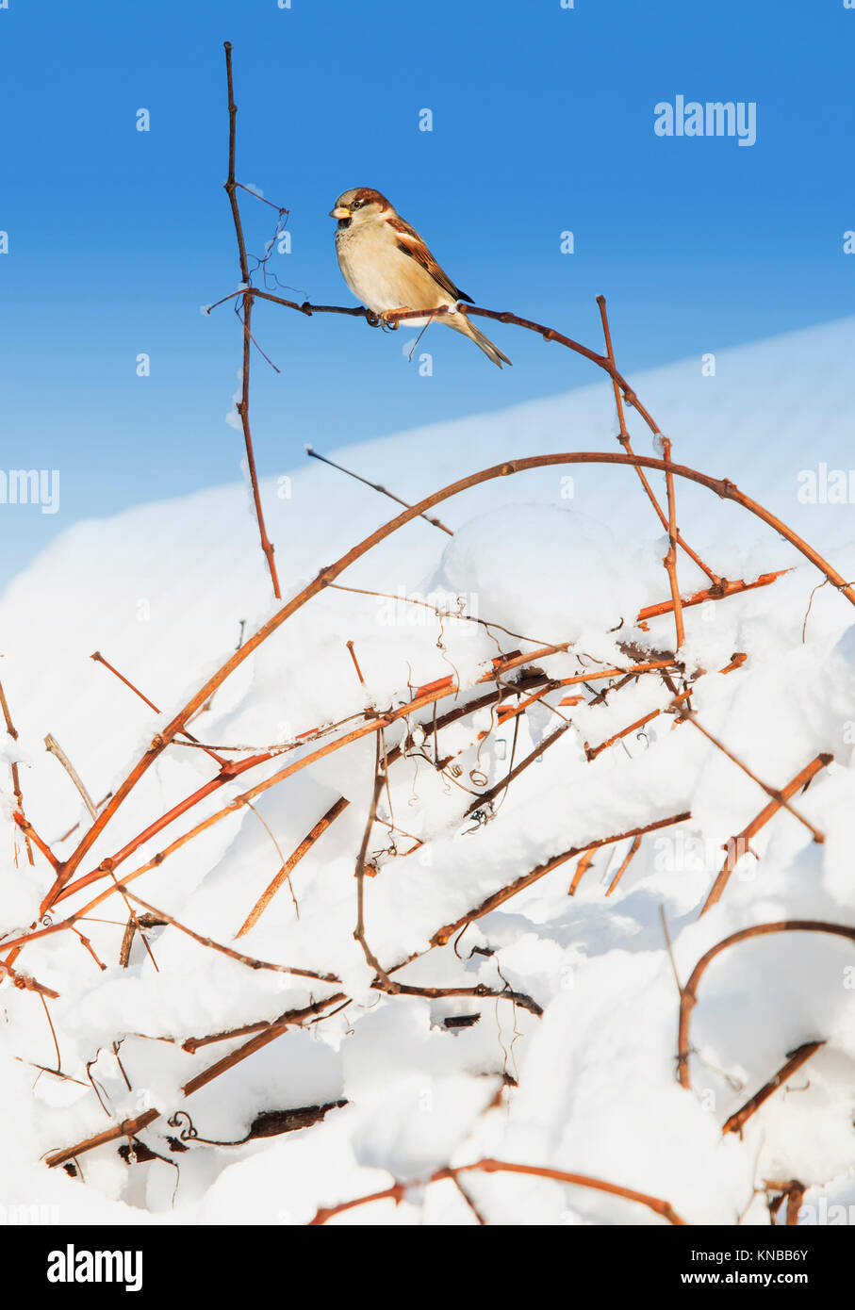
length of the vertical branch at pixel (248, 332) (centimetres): 34
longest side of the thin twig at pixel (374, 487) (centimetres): 10
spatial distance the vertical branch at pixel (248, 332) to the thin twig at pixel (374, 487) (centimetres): 12
